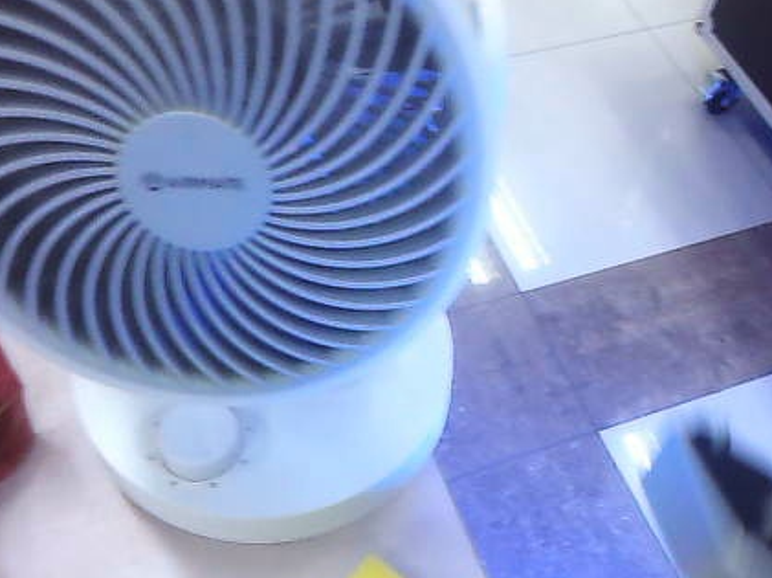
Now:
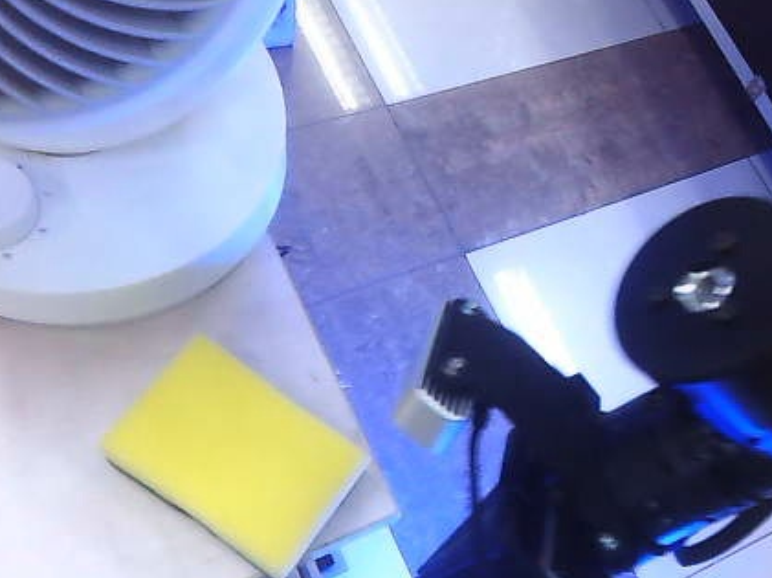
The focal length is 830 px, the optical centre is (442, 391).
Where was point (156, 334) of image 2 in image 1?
[330, 550]
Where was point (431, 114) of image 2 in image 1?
[564, 299]
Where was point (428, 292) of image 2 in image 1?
[561, 469]
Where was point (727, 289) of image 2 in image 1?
moved
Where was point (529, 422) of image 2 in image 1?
moved
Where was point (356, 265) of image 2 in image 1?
[491, 443]
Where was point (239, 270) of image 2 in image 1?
[406, 491]
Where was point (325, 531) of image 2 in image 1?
out of view
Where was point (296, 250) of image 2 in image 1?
hidden
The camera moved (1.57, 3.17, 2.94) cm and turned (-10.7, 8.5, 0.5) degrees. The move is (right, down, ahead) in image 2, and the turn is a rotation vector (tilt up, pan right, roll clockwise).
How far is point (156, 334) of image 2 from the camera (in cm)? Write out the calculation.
In image 1: (330, 550)
Lens distortion: small
With the camera's turn undone = (330, 550) rotated by (10.7, -8.5, -0.5) degrees = (205, 397)
Parallax in y = 397 - 334 = 63 px
Pixels from centre = 397 - 391 = 6 px
Depth = (focal length * move down - pixels from centre * move ahead) / parallax = (830 * 3.17 - 6 * 2.94) / 63 = (2631.1 - 17.64) / 63 = 2613.46 / 63 = 41.5 cm
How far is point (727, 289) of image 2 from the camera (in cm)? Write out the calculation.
In image 1: it moved, so can't triangulate
Depth: about 24.4 cm
